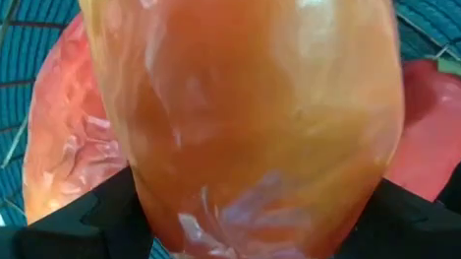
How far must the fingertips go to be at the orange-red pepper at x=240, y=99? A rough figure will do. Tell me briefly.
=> Estimated at 0.05 m.
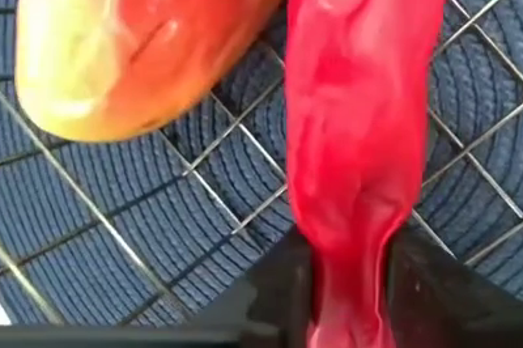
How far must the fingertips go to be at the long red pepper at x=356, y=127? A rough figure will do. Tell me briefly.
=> Estimated at 0.03 m.
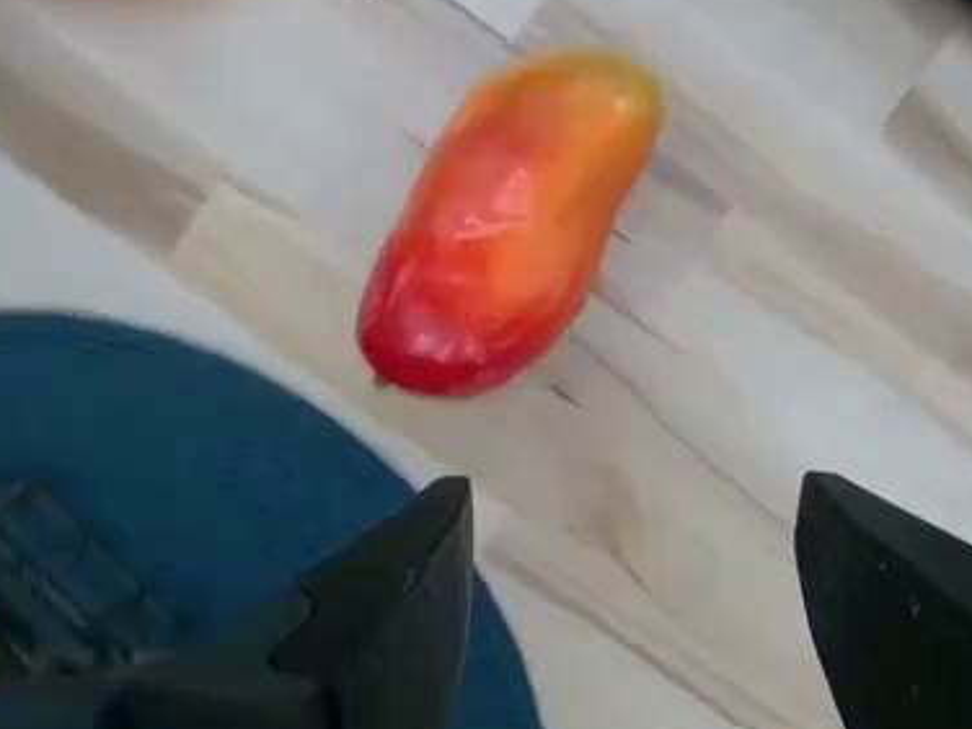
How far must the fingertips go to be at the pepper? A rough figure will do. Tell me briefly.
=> Estimated at 0.14 m.
